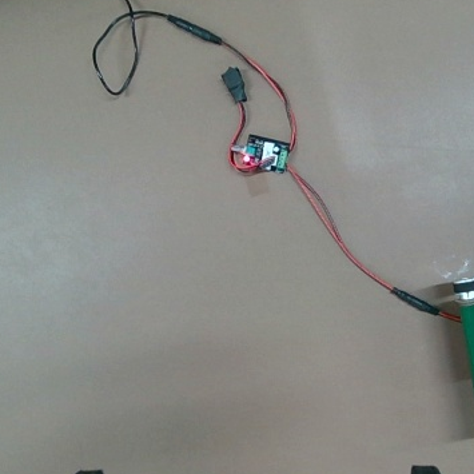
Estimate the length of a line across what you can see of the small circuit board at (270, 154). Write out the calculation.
True span ≈ 5.1 cm
Edge pixels: (245, 149), (288, 158)
Apparent span = √((288 − 245)² + (158 − 149)²) = 44 px
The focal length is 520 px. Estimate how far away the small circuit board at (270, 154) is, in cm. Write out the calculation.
Distance = focal length × true span / apparent span = 520 × 5.1 / 44 = 60.3 cm
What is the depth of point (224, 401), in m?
0.634
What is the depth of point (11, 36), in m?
0.606
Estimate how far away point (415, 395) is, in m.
0.617
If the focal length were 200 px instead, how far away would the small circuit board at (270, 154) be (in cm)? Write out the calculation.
Distance = focal length × true span / apparent span = 200 × 5.1 / 44 = 23.2 cm
